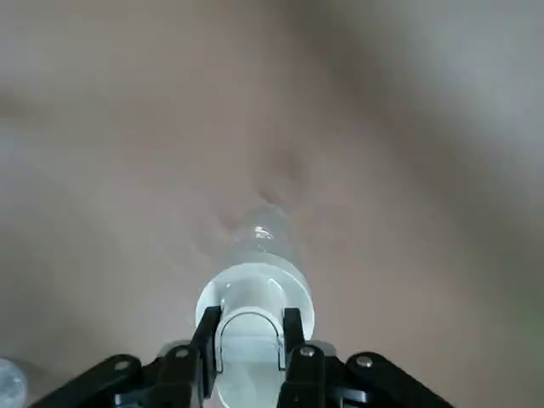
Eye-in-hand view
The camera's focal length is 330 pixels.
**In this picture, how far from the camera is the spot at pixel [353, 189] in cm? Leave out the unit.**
44.3

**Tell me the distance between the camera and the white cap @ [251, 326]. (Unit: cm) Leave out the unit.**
13.6

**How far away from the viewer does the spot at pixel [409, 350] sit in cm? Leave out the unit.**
47.5

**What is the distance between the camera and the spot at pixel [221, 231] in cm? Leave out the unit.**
44.7

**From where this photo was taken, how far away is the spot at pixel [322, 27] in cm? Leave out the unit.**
41.5

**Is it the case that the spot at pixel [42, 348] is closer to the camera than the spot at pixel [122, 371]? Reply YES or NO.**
NO

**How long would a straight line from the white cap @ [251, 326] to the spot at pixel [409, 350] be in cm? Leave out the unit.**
42.9

